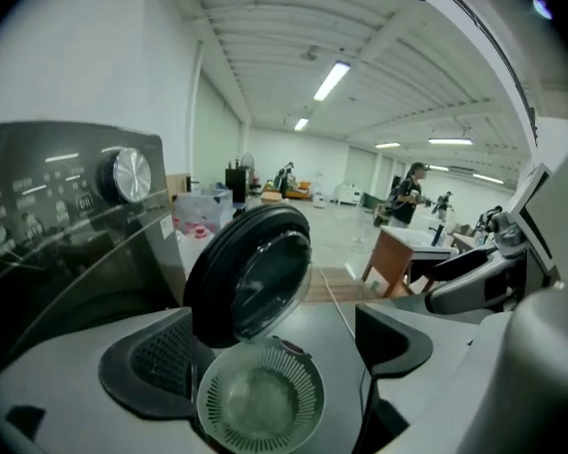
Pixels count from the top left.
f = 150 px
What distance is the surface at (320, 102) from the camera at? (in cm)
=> About 285.3 cm.
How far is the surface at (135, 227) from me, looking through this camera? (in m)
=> I'd say 0.137 m.
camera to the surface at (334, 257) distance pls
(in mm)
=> Around 2073 mm.
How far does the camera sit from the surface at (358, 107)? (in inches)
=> 110.0 in from the camera.
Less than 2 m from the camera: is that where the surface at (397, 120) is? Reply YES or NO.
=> NO
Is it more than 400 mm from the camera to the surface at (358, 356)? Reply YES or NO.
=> YES
